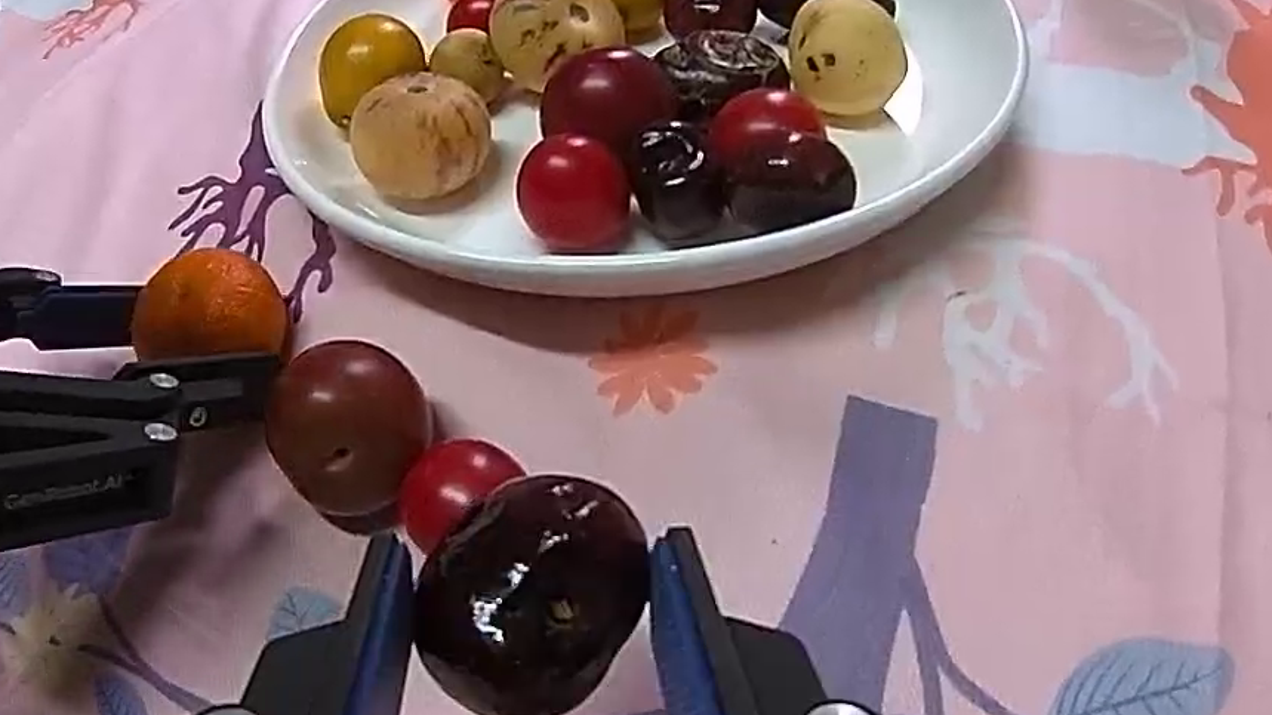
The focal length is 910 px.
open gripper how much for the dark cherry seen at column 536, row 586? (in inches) roughly 1.1 in
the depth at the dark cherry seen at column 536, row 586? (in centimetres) roughly 11.4 cm
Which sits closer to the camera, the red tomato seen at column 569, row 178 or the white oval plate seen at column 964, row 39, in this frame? the red tomato
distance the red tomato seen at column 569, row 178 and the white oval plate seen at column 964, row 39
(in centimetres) roughly 15.1 cm
